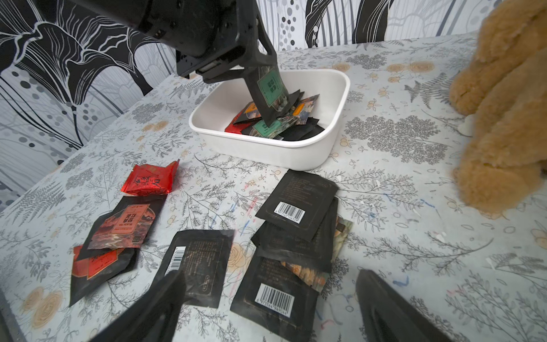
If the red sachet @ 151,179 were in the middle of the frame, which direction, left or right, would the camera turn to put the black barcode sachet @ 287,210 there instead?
right
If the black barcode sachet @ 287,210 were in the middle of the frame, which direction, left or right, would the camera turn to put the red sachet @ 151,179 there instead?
left
